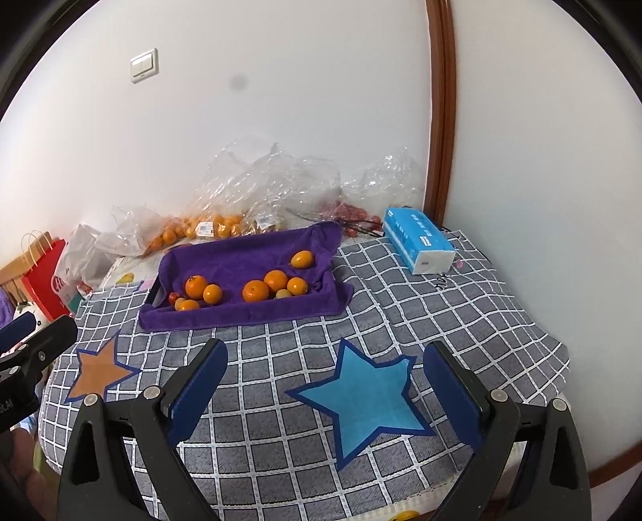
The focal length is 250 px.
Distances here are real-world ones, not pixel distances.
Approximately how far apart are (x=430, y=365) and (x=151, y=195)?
0.769 meters

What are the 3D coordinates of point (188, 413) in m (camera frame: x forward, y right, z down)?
(0.067, -0.049, 0.050)

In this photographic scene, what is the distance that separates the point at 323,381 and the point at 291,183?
1.317ft

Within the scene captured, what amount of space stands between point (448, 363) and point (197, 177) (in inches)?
27.14

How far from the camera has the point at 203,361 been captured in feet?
0.285

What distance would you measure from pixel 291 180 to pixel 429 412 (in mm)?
489

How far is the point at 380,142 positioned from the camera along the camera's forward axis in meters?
0.595

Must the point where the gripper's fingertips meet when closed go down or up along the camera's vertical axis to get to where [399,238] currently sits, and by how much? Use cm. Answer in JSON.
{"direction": "up", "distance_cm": 10.4}

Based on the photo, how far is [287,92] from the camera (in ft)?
1.583

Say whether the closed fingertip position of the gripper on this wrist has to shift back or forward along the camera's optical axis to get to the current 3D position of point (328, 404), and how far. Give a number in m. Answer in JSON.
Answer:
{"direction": "forward", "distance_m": 0.127}

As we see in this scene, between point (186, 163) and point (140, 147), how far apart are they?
0.532ft

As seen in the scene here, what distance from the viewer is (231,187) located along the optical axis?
0.553 m

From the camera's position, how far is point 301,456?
20.8 cm

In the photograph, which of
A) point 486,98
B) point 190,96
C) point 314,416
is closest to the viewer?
point 314,416

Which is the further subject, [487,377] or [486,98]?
[486,98]

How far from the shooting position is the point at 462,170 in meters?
0.553

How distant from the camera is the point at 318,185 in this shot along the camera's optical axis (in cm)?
49.6

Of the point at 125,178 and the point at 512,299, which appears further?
the point at 125,178

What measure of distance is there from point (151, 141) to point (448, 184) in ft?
2.800

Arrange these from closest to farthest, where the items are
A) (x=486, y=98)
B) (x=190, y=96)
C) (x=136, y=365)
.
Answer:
(x=136, y=365) → (x=486, y=98) → (x=190, y=96)

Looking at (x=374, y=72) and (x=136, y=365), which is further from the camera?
(x=374, y=72)

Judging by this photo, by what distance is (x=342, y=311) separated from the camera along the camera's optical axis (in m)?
0.377

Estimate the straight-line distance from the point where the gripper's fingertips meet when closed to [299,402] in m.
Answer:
0.175

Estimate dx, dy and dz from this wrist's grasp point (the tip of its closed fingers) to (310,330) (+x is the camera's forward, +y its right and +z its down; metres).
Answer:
(0.216, -0.024, 0.045)

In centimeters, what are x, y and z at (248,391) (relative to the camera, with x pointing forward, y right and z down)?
(26.7, -9.5, 14.5)

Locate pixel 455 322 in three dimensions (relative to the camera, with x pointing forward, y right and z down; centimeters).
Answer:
(33.8, 19.8, 7.6)

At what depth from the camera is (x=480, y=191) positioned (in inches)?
19.88
